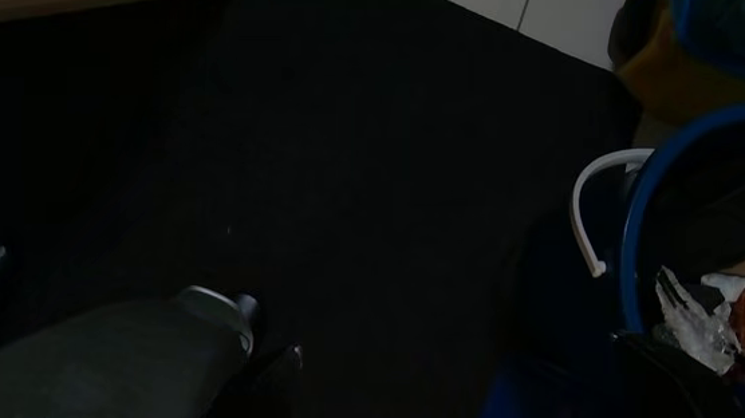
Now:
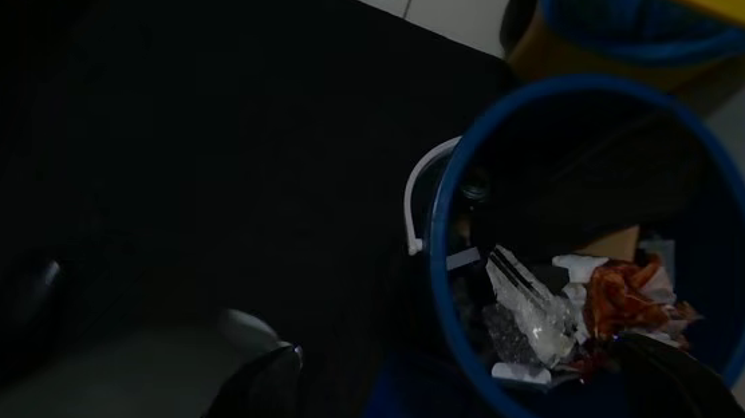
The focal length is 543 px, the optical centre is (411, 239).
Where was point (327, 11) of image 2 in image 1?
[445, 23]
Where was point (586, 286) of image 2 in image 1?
[732, 304]
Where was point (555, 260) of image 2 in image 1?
[704, 279]
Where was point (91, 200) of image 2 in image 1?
[228, 206]
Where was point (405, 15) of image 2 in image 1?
[519, 27]
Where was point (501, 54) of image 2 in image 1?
[611, 67]
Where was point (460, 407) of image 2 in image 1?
[571, 413]
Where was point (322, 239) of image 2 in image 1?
[442, 247]
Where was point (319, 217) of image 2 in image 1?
[439, 226]
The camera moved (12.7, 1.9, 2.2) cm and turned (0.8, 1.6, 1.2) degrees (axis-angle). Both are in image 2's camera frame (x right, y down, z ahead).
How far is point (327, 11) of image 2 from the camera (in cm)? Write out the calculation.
Same point in image 1: (445, 23)
Lens distortion: small
With the camera's turn undone = (445, 23) rotated by (-0.8, -1.6, -1.2) degrees = (425, 31)
Parallax in x = 425 - 327 = 98 px
Pixels from centre = 425 - 411 = 14 px
Depth = (focal length * move right - pixels from centre * move ahead) / parallax = (543 * 12.7 - 14 * 2.2) / 98 = (6896.1 - 30.8) / 98 = 6865.3 / 98 = 70.1 cm
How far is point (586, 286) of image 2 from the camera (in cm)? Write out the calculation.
Same point in image 1: (732, 304)
Lens distortion: small
With the camera's turn undone = (732, 304) rotated by (-0.8, -1.6, -1.2) degrees = (714, 304)
Parallax in x = 714 - 586 = 128 px
Pixels from centre = 714 - 411 = 303 px
Depth = (focal length * move right - pixels from centre * move ahead) / parallax = (543 * 12.7 - 303 * 2.2) / 128 = (6896.1 - 666.6) / 128 = 6229.5 / 128 = 48.7 cm
